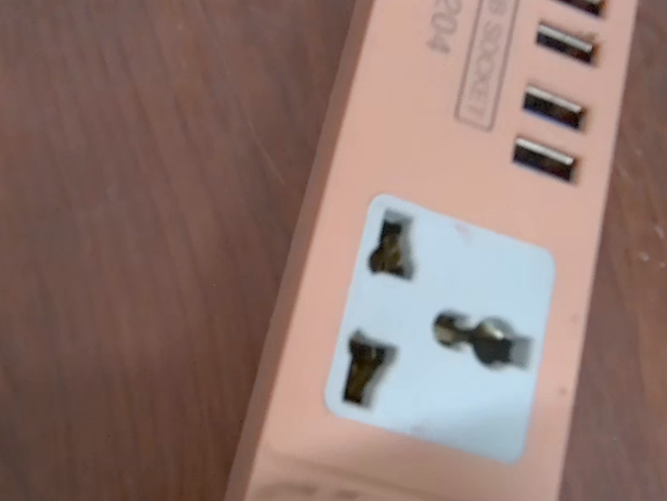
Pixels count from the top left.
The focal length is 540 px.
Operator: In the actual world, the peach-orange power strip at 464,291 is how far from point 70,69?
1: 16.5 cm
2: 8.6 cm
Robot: 2
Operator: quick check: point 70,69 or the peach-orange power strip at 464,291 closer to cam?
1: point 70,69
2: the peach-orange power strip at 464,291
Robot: 2
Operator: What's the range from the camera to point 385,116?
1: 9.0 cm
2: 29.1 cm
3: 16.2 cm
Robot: 1
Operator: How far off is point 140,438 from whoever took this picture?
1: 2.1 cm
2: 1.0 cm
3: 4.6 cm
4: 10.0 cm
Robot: 4
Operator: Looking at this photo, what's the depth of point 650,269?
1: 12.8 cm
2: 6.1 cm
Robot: 1
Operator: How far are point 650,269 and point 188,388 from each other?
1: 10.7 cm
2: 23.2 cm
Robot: 1
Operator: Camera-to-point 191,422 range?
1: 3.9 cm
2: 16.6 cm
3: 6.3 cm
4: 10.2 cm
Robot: 4
